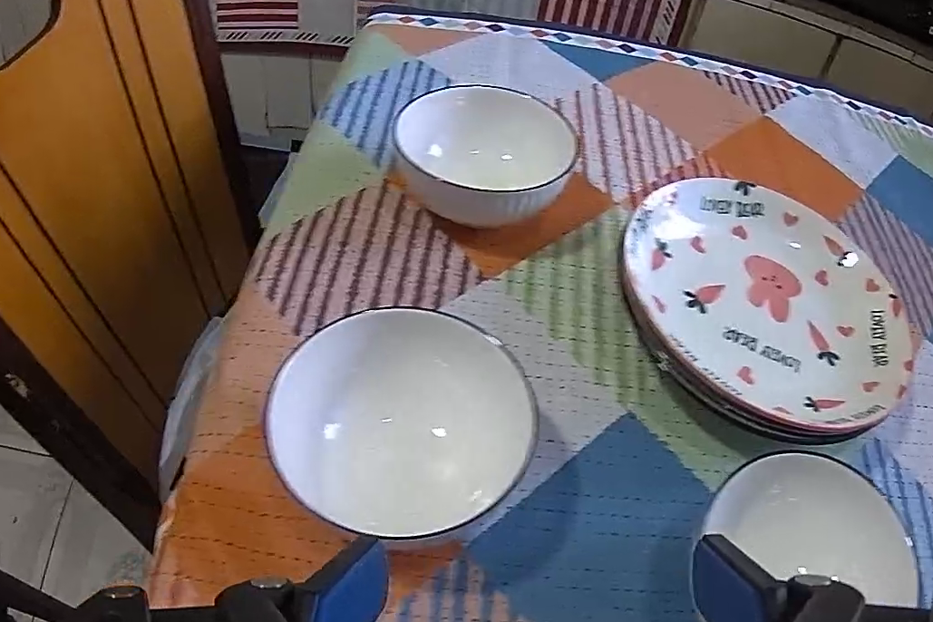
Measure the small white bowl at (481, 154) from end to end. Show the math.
Physical size ≈ 11.4 cm
Endpoints: (394, 144), (571, 169)
Size in pixels = √((571 - 394)² + (169 - 144)²) = 179 px
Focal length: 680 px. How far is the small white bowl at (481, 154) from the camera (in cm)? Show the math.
Depth = focal length × physical size / size in pixels = 680 × 11.4 / 179 = 43.3 cm
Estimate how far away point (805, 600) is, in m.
0.10
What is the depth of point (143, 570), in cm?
97.4
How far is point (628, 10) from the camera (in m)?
1.24
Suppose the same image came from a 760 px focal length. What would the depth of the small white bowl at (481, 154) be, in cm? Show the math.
Depth = focal length × physical size / size in pixels = 760 × 11.4 / 179 = 48.4 cm
